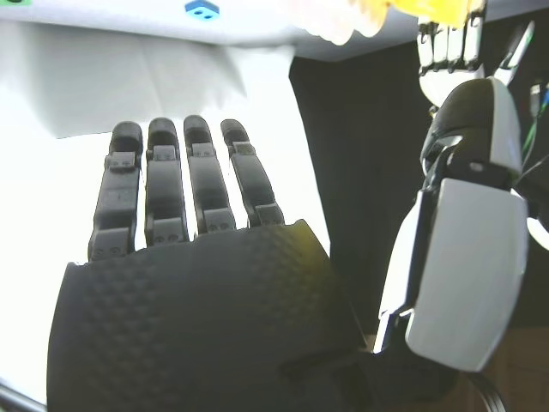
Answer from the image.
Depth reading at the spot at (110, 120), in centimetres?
39.9

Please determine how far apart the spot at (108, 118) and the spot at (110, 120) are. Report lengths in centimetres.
0.3

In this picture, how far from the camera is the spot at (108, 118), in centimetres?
39.7

